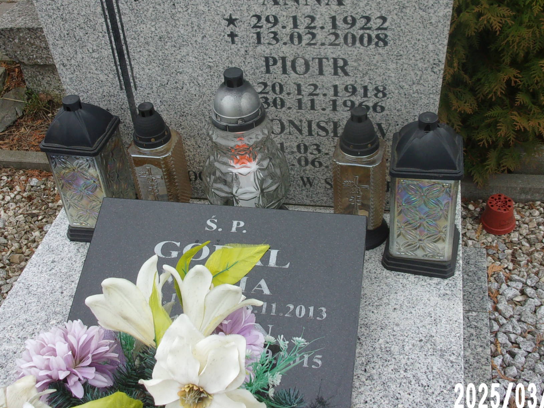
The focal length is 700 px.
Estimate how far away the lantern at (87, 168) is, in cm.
144.8
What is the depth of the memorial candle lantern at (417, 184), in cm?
127.2
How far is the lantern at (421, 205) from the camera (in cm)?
127.2
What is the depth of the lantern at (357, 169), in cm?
136.1
